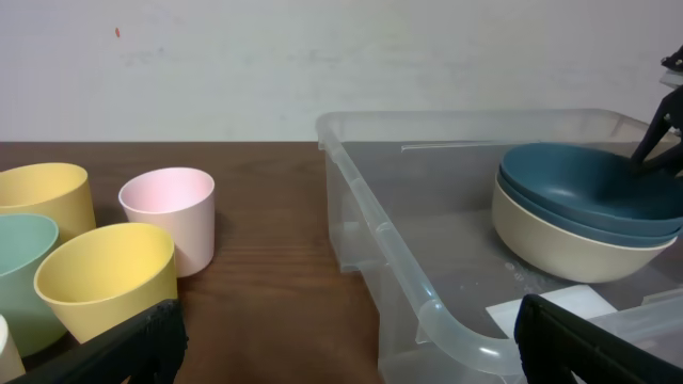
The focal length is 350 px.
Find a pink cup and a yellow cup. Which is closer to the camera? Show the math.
Pink cup: pixel (167, 196), depth ≈ 33.6 cm
Yellow cup: pixel (105, 276), depth ≈ 26.0 cm
Depths: 26.0 < 33.6
Closer: yellow cup
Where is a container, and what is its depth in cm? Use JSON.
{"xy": [413, 160], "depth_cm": 37.9}
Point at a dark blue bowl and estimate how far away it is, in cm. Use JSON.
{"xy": [577, 180], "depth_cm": 39.9}
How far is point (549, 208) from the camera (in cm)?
31.3
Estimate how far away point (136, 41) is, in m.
0.497
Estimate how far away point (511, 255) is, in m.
0.381
